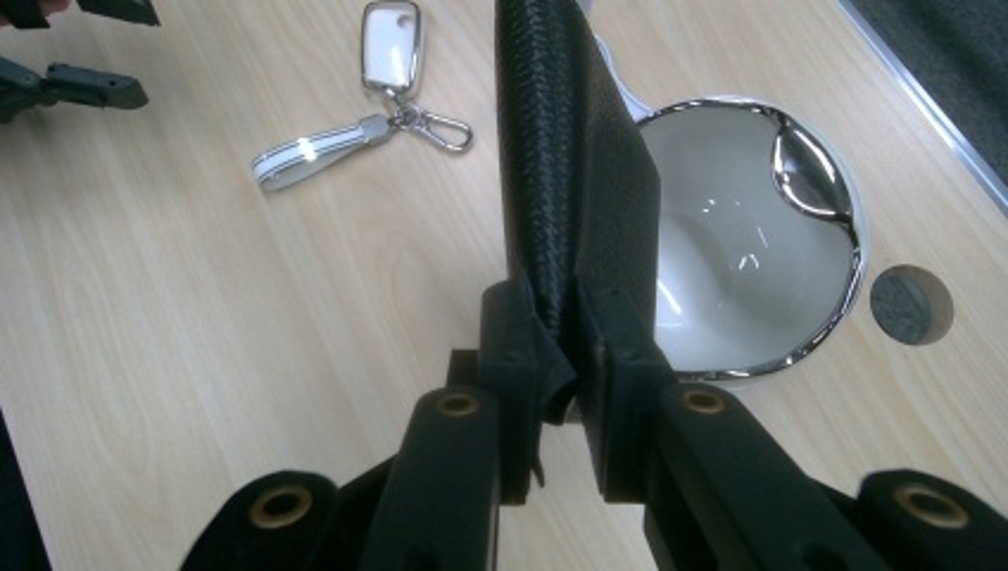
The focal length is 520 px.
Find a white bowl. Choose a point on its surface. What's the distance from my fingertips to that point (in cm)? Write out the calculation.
Where the fingertips would meet: at (543, 325), depth ~ 11.2 cm
White bowl: at (761, 229), depth ~ 25.6 cm
Forward = object depth - fingertip depth = 25.6 - 11.2 = 14.4 cm
Right of the fingertips ~ 12.1 cm
Down from the fingertips ~ -3.7 cm
Total distance = sqrt(forward**2 + right**2 + down**2) = sqrt(14.4**2 + 12.1**2 + (-3.7)**2) = 19.2 cm
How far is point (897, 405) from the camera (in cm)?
29.2
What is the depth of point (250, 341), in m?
0.310
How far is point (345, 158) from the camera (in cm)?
33.3
